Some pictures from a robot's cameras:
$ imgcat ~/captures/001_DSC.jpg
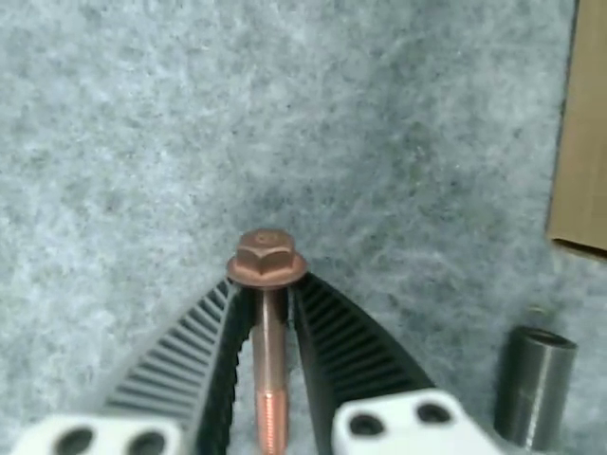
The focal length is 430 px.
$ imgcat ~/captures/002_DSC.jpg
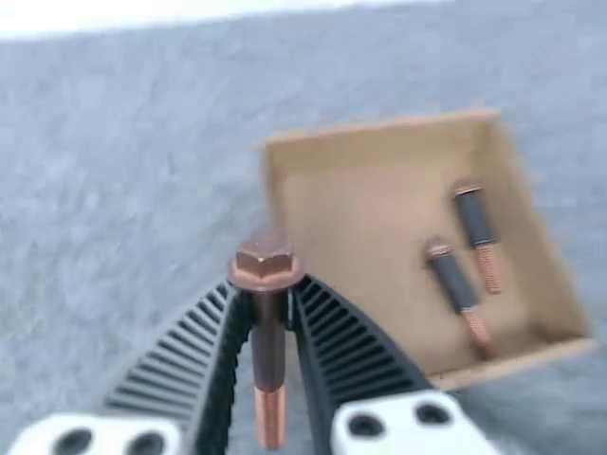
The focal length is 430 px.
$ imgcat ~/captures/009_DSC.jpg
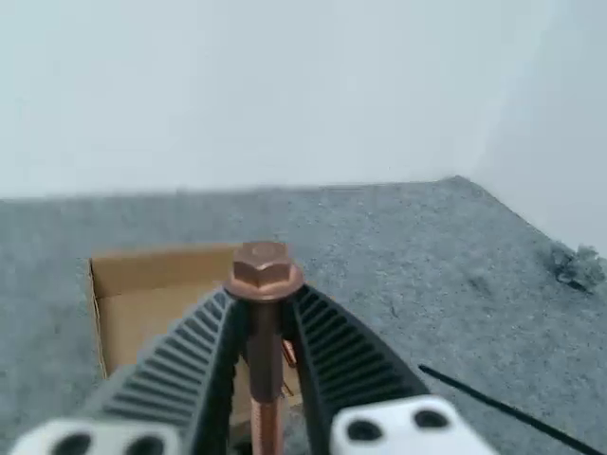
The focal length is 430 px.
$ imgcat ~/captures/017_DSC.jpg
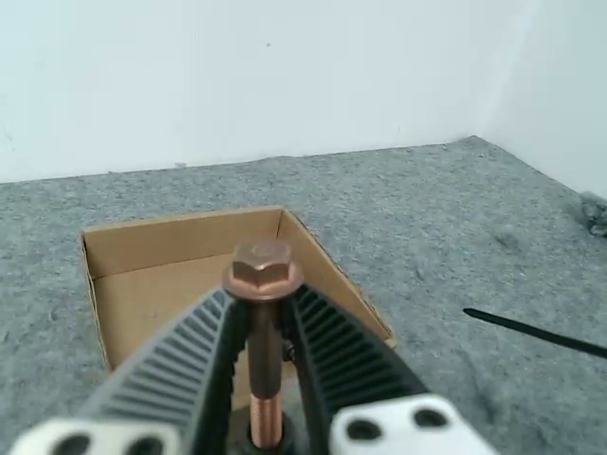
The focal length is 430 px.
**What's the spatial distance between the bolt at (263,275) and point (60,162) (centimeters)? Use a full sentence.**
The straight-line distance between the bolt at (263,275) and point (60,162) is 36cm.

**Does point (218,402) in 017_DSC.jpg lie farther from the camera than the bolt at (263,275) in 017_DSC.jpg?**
no

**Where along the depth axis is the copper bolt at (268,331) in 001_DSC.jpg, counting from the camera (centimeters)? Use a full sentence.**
The distance from the camera to the copper bolt at (268,331) in 001_DSC.jpg is 12cm.

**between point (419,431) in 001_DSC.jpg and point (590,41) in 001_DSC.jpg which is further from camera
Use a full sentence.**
Comparing point (419,431) in 001_DSC.jpg with point (590,41) in 001_DSC.jpg, the object at greater depth is point (590,41) in 001_DSC.jpg.

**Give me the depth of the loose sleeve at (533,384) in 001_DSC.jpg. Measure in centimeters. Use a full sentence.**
The loose sleeve at (533,384) in 001_DSC.jpg appears at a camera distance of 13cm.

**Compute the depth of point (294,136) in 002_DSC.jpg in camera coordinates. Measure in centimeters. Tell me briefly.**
Measured from the camera, point (294,136) in 002_DSC.jpg is 24cm away.

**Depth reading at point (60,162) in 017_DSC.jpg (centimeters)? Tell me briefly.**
Point (60,162) in 017_DSC.jpg is at a depth of 39cm.

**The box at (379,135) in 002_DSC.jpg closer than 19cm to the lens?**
no

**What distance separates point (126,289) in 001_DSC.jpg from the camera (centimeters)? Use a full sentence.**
The estimated depth of point (126,289) in 001_DSC.jpg from the camera is 13cm.

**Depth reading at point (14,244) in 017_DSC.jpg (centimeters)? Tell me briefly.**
Along the camera's viewing axis, point (14,244) in 017_DSC.jpg is 32cm out.

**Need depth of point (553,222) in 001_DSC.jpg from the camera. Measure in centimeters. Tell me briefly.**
Along the camera's viewing axis, point (553,222) in 001_DSC.jpg is 13cm out.

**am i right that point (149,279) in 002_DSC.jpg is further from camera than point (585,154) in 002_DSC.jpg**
no

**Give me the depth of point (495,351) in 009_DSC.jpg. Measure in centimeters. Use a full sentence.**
Seen from the camera, point (495,351) in 009_DSC.jpg lies at a depth of 41cm.

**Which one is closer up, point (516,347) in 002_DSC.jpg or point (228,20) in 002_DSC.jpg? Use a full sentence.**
Of point (516,347) in 002_DSC.jpg and point (228,20) in 002_DSC.jpg, the lower depth value goes to point (516,347) in 002_DSC.jpg.

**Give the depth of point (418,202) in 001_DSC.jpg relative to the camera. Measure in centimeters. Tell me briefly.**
The z-distance from the camera to point (418,202) in 001_DSC.jpg is 13cm.

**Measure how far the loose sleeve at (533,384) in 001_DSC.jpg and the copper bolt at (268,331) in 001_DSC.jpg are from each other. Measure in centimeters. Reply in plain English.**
Straight-line distance, the loose sleeve at (533,384) in 001_DSC.jpg to the copper bolt at (268,331) in 001_DSC.jpg: 8cm.

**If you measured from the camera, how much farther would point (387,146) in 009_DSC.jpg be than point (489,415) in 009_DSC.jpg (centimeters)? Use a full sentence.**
The distance from the camera to point (387,146) in 009_DSC.jpg minus the distance to point (489,415) in 009_DSC.jpg comes out to 28cm.

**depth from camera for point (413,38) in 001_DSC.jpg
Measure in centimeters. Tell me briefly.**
Judging by eye, point (413,38) in 001_DSC.jpg is 13cm from the camera.

